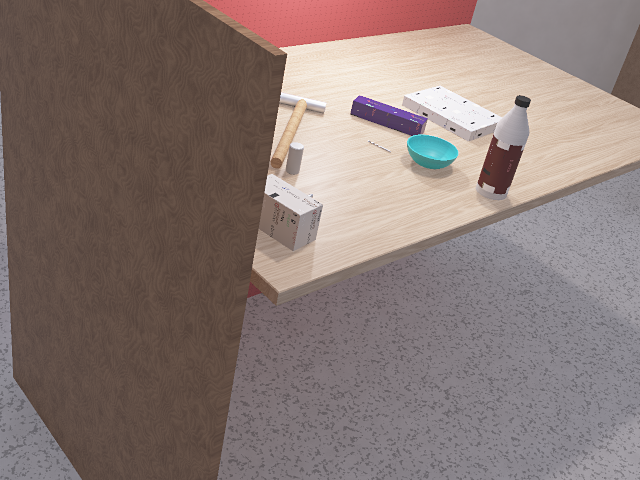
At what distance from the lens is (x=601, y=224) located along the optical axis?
11.774 feet

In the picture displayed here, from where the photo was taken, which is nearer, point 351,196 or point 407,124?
point 351,196

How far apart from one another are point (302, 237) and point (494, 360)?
4.817ft

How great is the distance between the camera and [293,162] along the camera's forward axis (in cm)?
159.9

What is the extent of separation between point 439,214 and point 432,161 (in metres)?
0.162

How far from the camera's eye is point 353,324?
8.809 feet

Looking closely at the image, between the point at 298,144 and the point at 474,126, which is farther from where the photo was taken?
the point at 474,126

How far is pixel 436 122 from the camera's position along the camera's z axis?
195.1cm

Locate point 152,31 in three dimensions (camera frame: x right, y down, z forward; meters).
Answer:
(-0.253, -0.314, 1.201)

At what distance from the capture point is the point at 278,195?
1390 mm

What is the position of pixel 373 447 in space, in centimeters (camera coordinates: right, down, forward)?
(15.1, 58.6, 224.9)

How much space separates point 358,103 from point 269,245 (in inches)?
24.41

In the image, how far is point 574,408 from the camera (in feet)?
8.324

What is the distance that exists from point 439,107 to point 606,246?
5.816ft

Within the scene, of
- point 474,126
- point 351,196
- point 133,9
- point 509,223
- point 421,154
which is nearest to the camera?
point 133,9

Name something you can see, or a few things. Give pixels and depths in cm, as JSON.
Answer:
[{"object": "bottle", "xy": [505, 152], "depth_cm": 162.2}, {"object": "bowl", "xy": [431, 150], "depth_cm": 179.6}]

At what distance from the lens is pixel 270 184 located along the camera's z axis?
4.645ft

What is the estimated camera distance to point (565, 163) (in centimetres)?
189.9
